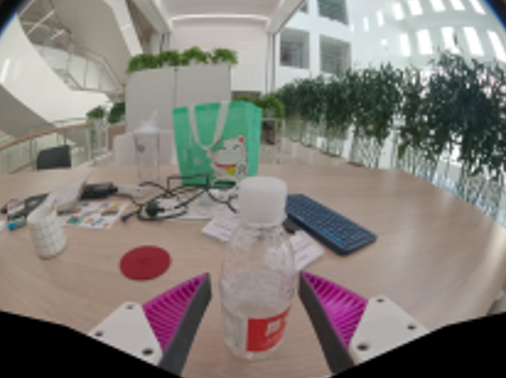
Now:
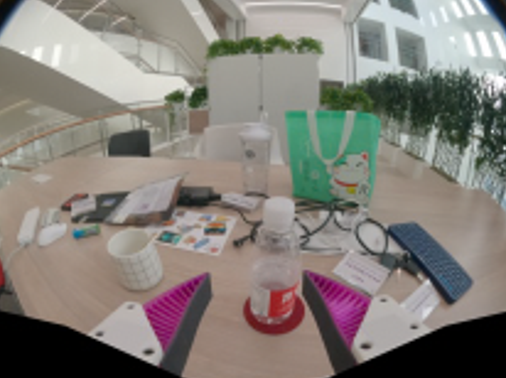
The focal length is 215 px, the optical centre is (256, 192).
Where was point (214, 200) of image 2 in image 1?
[113, 191]
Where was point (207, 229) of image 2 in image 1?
[104, 212]
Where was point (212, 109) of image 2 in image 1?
[128, 123]
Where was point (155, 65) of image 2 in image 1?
[82, 81]
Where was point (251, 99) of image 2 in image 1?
[165, 111]
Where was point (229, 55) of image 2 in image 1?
[148, 69]
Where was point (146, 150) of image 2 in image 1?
[66, 164]
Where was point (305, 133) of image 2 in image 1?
[187, 125]
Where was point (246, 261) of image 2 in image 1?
[129, 231]
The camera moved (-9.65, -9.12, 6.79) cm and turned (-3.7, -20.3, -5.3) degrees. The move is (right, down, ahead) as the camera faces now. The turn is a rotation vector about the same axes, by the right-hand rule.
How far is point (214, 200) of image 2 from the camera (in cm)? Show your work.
Match in image 1: (113, 191)
Lens distortion: too large to triangulate
Depth ≈ 58.7 cm
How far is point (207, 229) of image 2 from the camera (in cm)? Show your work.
Match in image 1: (104, 212)
Lens distortion: too large to triangulate
Depth ≈ 46.5 cm
